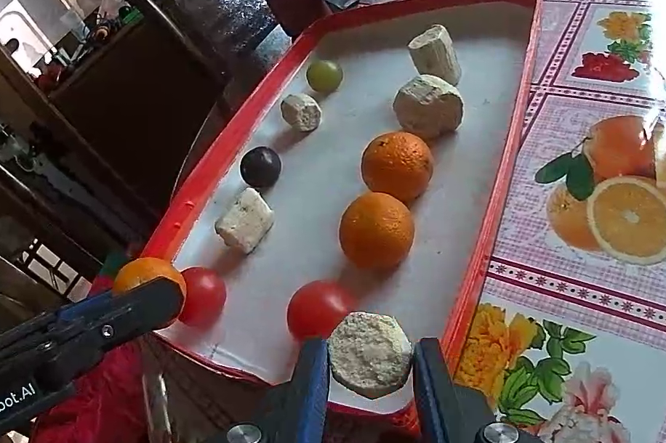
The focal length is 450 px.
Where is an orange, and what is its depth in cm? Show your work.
Position in the image: (398, 159)
Endpoints: (363, 151), (431, 176)
Size in the image = √((431 − 363)² + (176 − 151)²) = 72 px
Physical size ≈ 3.5 cm
Depth = focal length × physical size ÷ size in the image = 450 × 3.5 ÷ 72 = 21.9 cm
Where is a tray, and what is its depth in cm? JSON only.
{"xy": [430, 293], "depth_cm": 18.9}
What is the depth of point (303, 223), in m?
0.252
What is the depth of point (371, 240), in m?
0.190
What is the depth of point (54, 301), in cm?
63.4
